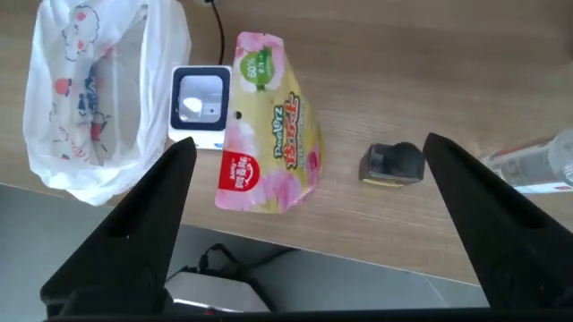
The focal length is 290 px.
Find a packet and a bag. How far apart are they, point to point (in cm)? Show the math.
Packet: at (273, 148), depth ~ 29.4 cm
Bag: at (112, 44), depth ~ 50.5 cm
Gap in the image plane ~ 34.4 cm
Depth gap = 50.5 - 29.4 = 21.1 cm
Straight-line distance = sqrt(gap in the image plane**2 + depth gap**2) = sqrt(34.4**2 + 21.1**2) = 40.4 cm
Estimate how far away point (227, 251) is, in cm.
116.8
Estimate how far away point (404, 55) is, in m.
0.433
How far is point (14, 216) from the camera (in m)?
1.220
